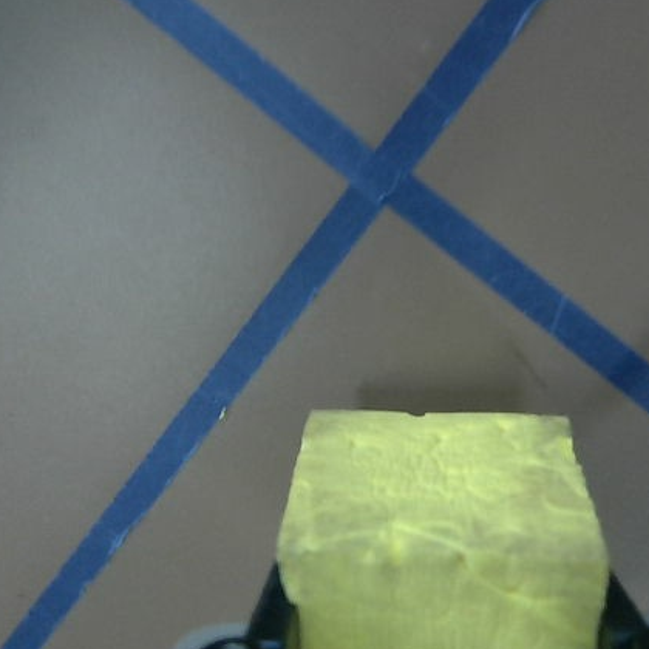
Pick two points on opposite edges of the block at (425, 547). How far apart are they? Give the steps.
Actual span ≈ 5.7 cm
Edge pixels: (277, 547), (604, 547)
Apparent span = 604 − 277 = 327 px
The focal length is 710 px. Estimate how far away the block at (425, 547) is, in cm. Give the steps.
Depth = focal length × actual span / apparent span = 710 × 5.7 / 327 = 12.4 cm
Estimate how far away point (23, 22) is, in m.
0.173
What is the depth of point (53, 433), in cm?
20.2
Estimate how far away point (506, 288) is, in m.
0.178
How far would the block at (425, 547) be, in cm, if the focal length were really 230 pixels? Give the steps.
Depth = focal length × actual span / apparent span = 230 × 5.7 / 327 = 4.0 cm
